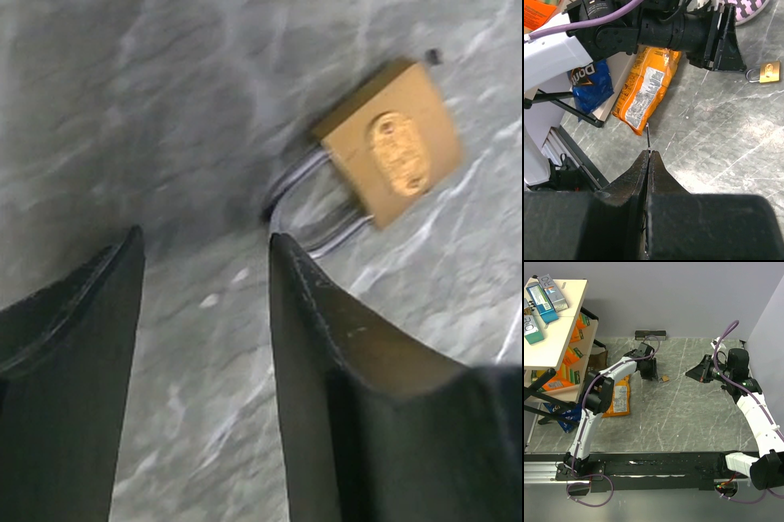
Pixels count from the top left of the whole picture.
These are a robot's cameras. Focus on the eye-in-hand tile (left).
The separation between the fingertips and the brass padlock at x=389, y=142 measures 0.05 m.
